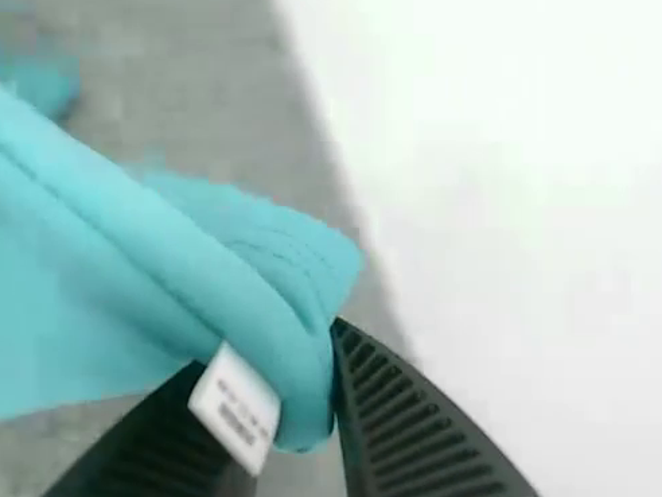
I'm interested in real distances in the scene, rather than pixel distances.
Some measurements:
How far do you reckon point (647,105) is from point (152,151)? Roughly 287 mm.
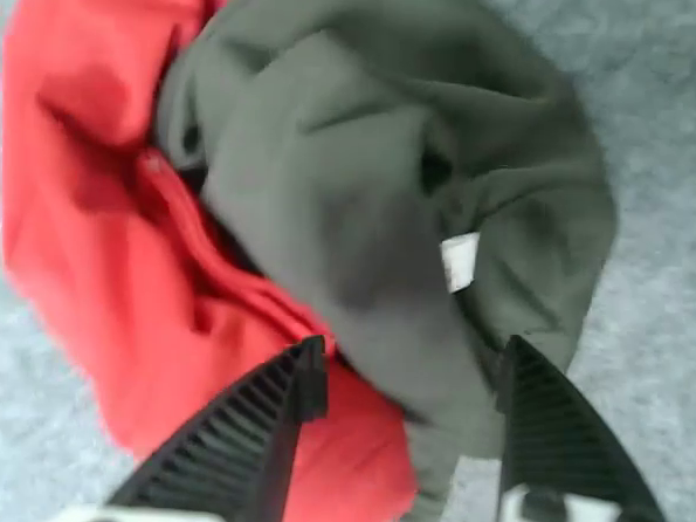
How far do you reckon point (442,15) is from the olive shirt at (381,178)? Roughly 83 mm.
